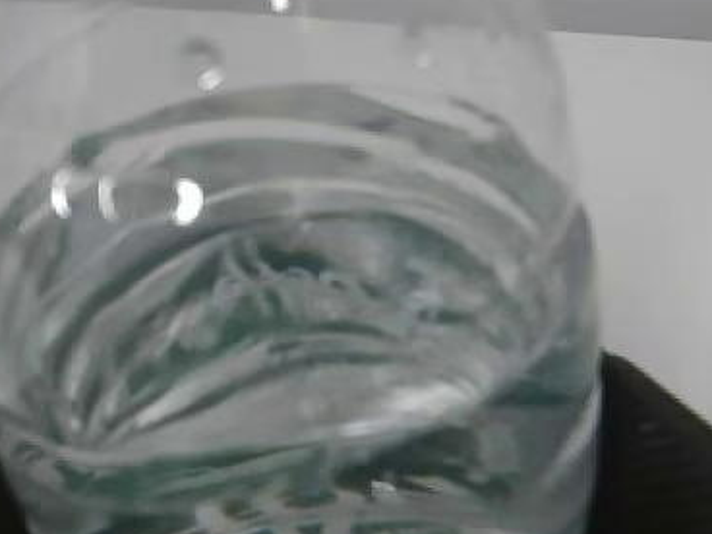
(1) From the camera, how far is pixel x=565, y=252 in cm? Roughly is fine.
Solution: Roughly 25 centimetres
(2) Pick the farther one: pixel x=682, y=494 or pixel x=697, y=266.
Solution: Pixel x=697, y=266
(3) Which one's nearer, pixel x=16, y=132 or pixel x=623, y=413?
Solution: Pixel x=623, y=413
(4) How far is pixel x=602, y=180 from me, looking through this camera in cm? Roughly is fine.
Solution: Roughly 28 centimetres
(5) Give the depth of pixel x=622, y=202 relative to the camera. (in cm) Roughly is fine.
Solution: Roughly 27 centimetres
